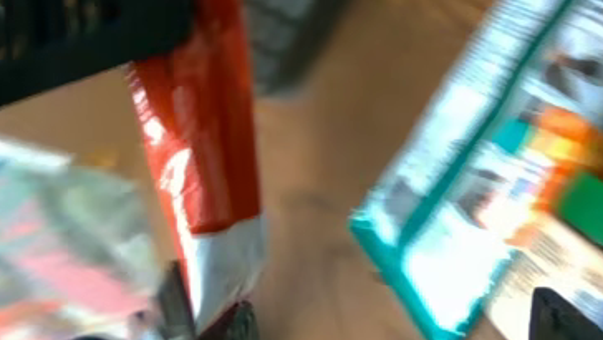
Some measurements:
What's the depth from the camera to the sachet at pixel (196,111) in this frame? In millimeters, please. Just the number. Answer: 129
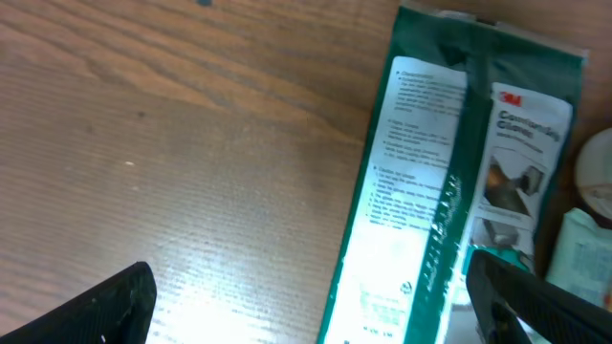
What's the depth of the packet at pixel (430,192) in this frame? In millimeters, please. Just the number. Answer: 204
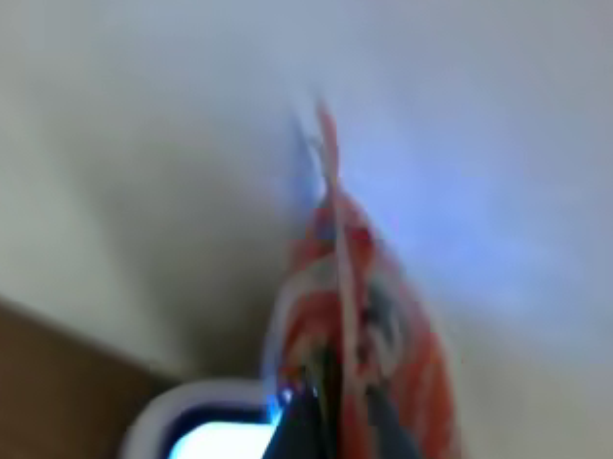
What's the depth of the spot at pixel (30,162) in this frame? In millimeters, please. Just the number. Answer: 222
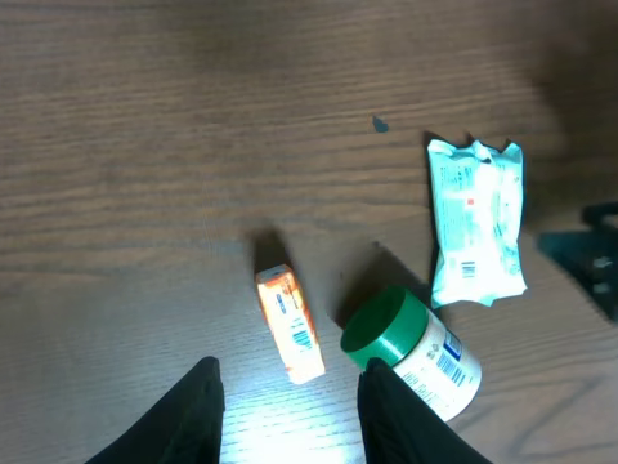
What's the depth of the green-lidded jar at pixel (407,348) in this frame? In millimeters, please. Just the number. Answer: 282
